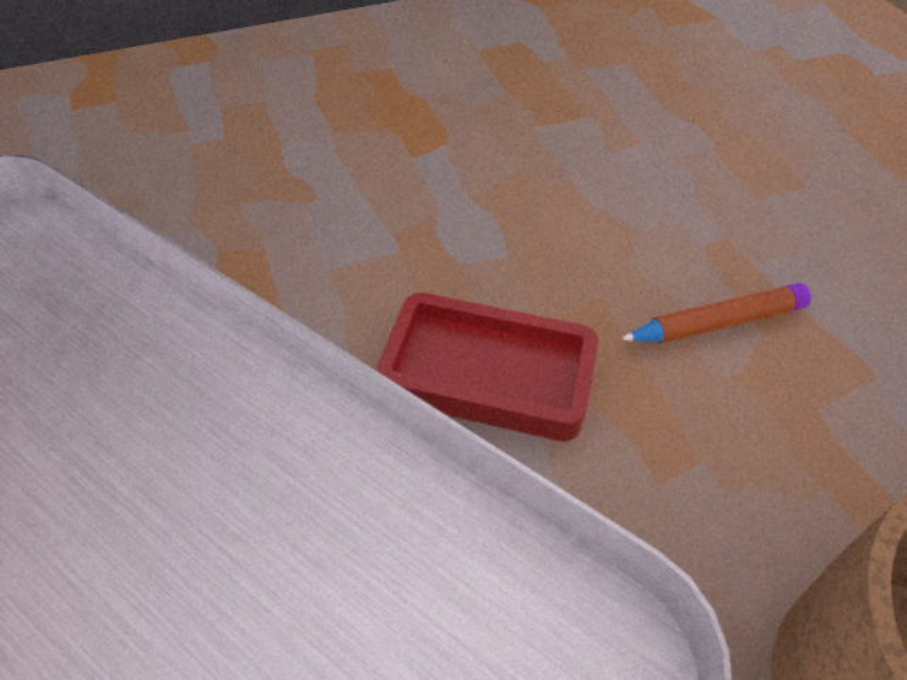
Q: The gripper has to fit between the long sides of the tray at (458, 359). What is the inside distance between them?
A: 0.037 meters
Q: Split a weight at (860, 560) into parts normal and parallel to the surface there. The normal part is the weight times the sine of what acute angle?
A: 1 deg
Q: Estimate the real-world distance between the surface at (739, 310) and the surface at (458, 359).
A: 0.122 meters
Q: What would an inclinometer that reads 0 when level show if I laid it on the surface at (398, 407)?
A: 90 deg
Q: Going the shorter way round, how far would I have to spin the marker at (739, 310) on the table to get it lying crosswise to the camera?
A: 16 deg
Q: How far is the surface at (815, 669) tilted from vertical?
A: 3 deg
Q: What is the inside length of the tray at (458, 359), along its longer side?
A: 0.071 meters
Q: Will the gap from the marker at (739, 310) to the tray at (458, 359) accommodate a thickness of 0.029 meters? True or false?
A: false
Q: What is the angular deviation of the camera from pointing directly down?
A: 38 deg
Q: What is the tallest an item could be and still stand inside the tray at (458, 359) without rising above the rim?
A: 0.008 meters
